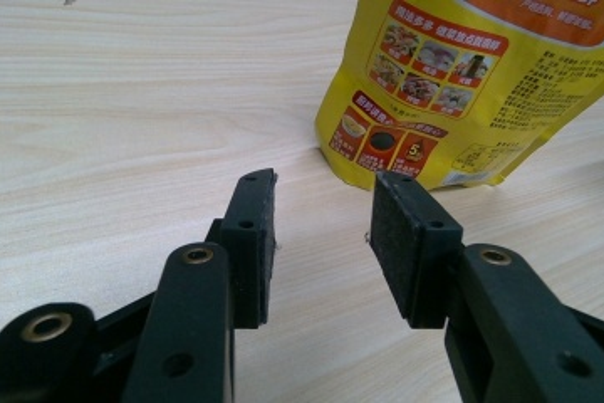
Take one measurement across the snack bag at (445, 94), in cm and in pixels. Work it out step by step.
Actual span ≈ 13.0 cm
Edge pixels: (326, 94), (601, 94)
Span in the image = 601 − 326 = 275 px
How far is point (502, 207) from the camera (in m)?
0.23
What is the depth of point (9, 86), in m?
0.18
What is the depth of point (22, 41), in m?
0.21
